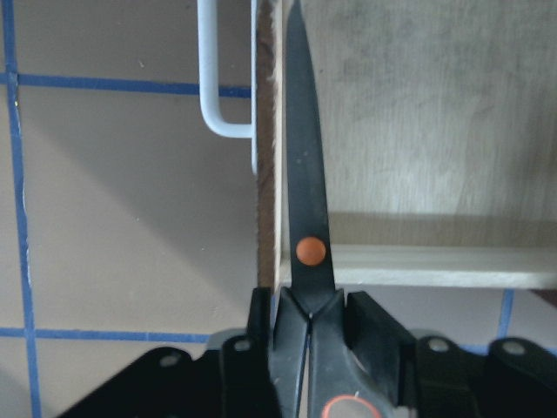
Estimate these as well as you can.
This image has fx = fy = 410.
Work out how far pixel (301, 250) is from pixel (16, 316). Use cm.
~39.2 cm
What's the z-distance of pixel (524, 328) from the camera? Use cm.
It's about 41.3 cm away.
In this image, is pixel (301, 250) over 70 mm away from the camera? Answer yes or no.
Yes.
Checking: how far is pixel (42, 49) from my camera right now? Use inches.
About 14.0 in from the camera.
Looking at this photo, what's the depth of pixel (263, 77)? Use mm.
Pixel (263, 77) sits about 180 mm away.
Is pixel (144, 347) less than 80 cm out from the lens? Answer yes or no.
Yes.
